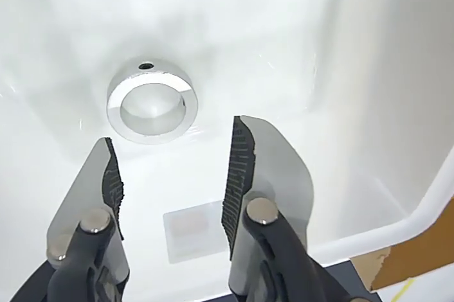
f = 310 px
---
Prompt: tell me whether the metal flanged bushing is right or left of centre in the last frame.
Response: Left

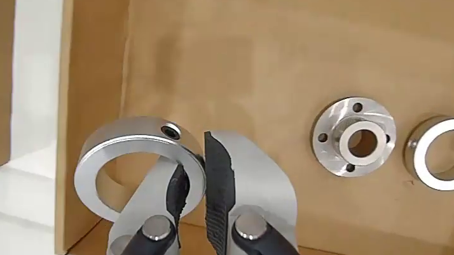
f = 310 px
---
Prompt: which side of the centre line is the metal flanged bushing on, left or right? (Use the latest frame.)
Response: Right

